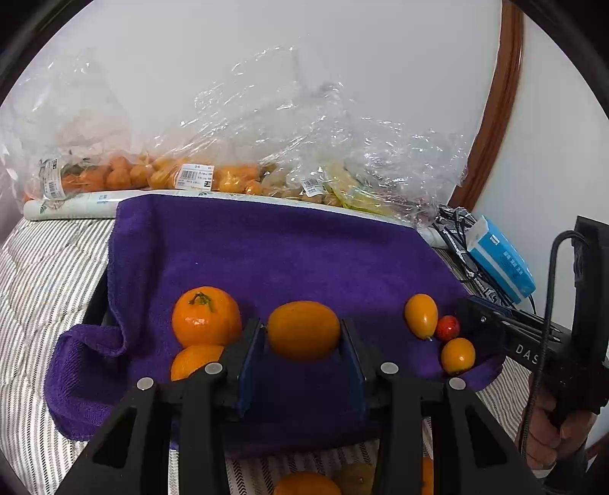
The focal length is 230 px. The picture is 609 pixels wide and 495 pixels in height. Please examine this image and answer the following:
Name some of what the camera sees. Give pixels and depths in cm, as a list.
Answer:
- purple towel [267,251]: 22.5 cm
- oval orange fruit [303,329]: 10.7 cm
- small red fruit [447,328]: 17.5 cm

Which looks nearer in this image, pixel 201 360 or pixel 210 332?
pixel 201 360

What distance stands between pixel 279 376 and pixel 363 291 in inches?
4.64

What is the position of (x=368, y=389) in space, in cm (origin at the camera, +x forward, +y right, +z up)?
(7.1, 2.4, -4.4)

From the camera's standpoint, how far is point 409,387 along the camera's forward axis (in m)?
0.066

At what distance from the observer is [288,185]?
0.960 feet

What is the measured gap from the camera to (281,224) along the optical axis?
0.242 metres

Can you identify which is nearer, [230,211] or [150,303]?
[150,303]

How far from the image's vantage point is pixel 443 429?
0.052 m

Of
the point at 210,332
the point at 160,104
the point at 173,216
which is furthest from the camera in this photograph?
the point at 160,104

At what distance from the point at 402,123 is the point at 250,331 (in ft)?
1.588

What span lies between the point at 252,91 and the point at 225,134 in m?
0.074

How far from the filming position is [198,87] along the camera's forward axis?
0.775 ft

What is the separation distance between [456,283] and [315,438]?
22.0 centimetres

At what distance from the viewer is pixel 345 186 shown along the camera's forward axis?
298mm

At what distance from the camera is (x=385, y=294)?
0.223 metres

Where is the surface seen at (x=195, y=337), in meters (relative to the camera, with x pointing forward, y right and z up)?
(0.115, -0.058, -0.040)

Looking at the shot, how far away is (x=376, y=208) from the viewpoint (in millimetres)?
302
